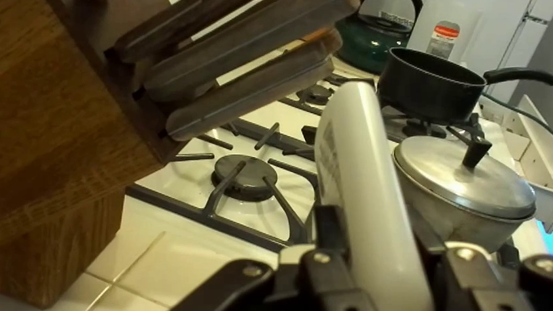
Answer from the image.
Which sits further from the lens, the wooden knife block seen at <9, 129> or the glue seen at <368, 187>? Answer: the wooden knife block
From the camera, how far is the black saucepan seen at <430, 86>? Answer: about 82.9 centimeters
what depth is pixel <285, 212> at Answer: about 51.1 centimeters
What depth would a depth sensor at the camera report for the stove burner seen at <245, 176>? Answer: about 58.1 centimeters
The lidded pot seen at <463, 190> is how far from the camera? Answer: about 48.8 centimeters
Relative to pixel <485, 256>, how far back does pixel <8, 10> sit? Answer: about 11.2 centimeters
